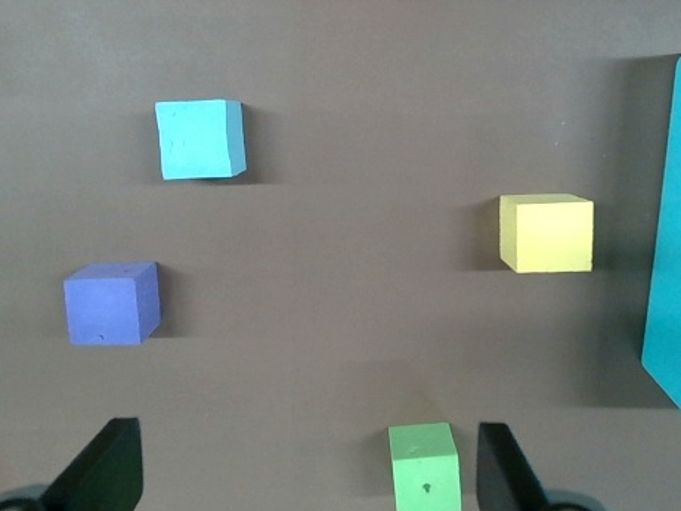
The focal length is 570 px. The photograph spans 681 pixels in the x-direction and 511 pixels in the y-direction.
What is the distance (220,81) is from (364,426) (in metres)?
0.358

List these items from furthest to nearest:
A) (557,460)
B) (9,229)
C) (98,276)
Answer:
(557,460) > (9,229) > (98,276)

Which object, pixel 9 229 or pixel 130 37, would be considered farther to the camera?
pixel 9 229

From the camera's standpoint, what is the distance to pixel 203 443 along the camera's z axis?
58.9 cm

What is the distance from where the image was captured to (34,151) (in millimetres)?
527

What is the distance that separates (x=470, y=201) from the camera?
0.525 meters

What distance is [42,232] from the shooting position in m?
0.544

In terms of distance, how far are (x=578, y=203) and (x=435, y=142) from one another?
0.135m

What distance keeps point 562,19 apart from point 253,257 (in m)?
0.351

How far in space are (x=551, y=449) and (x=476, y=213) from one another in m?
0.256

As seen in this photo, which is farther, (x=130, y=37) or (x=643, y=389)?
(x=643, y=389)

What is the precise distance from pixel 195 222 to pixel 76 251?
120mm

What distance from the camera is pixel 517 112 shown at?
50.5cm

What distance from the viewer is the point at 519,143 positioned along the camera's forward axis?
512 millimetres

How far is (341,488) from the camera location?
596 mm

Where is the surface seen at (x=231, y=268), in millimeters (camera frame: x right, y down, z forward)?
(-103, 12, 546)

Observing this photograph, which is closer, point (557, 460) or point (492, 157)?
point (492, 157)

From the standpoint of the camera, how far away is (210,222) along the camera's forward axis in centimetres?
53.7

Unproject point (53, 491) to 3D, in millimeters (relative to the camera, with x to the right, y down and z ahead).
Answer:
(-58, 48, 119)

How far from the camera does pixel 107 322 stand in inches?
19.49

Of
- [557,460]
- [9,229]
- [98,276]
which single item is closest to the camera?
[98,276]

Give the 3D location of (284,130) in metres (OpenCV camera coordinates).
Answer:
(-0.051, -0.113, 0.516)

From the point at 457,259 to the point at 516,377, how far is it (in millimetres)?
134
